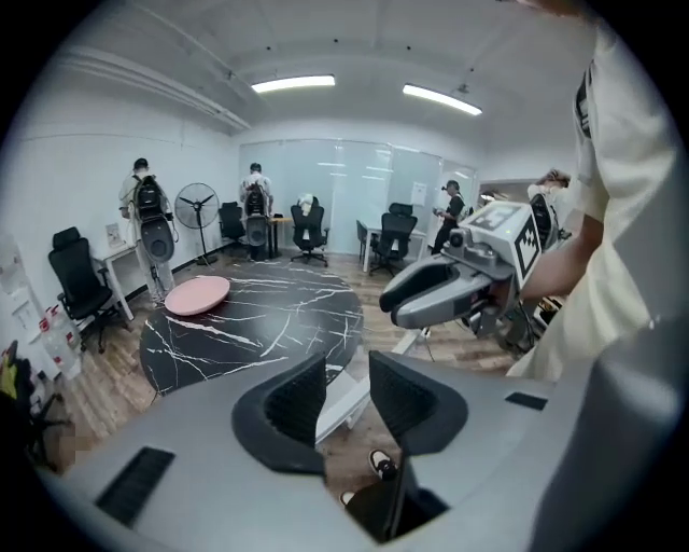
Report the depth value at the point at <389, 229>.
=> 2.18 m
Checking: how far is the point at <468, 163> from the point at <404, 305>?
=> 4.32 m
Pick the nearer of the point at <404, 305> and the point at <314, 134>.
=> the point at <404, 305>
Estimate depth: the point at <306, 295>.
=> 0.61 m
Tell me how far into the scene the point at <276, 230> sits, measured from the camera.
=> 3.01 m
